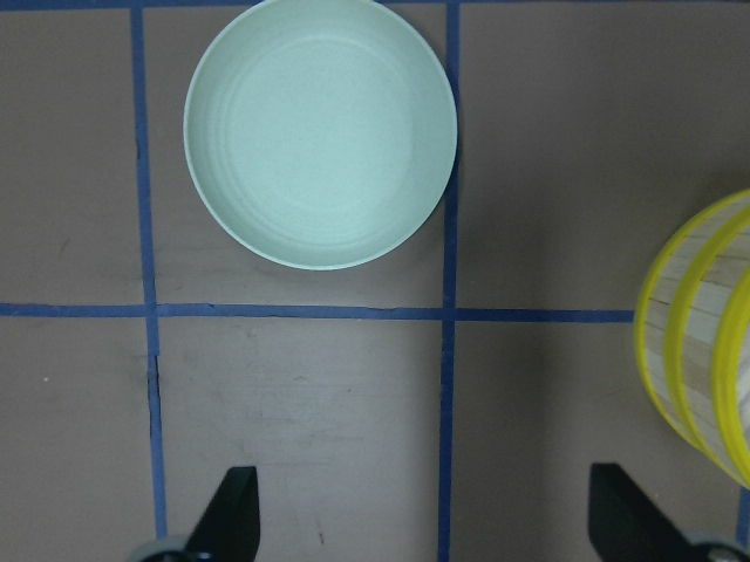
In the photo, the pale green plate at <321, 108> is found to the left of the gripper.
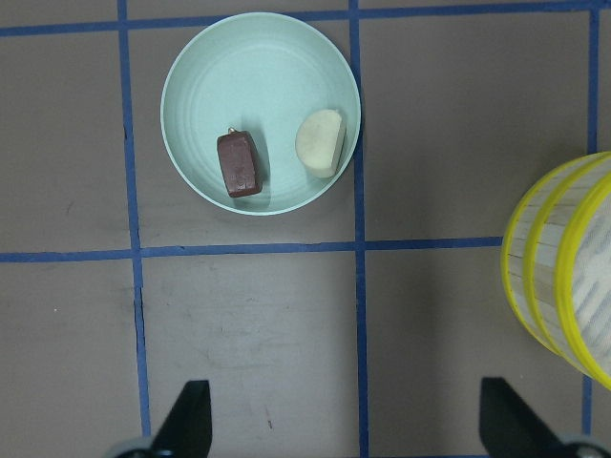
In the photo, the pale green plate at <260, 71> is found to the left of the gripper.
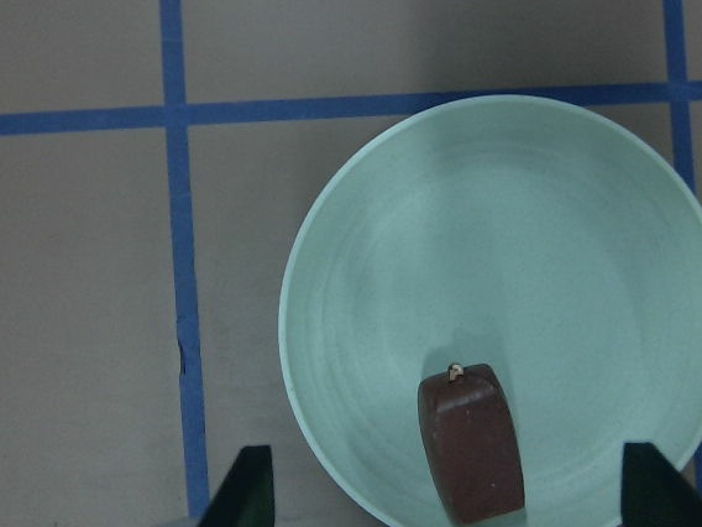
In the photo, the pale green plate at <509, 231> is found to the right of the gripper.
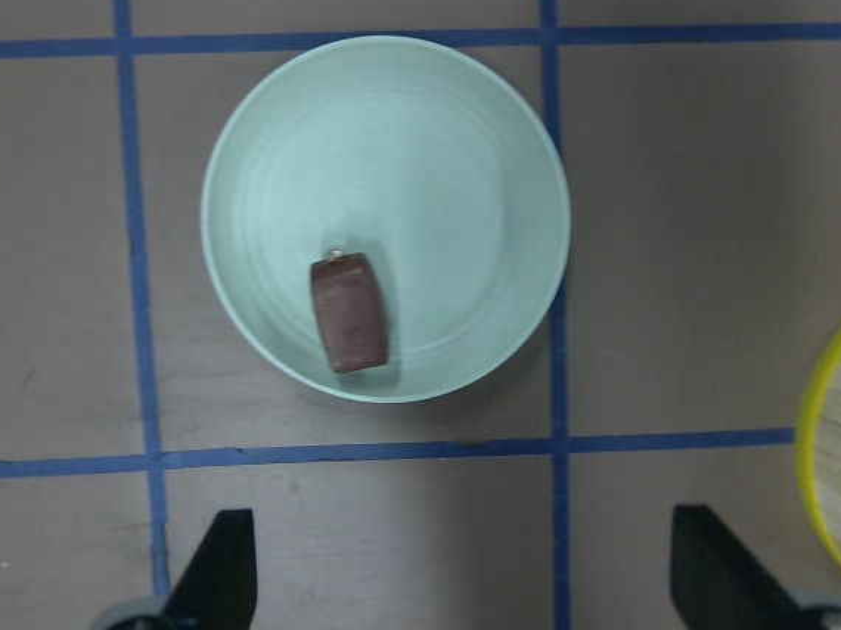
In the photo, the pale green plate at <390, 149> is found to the left of the gripper.
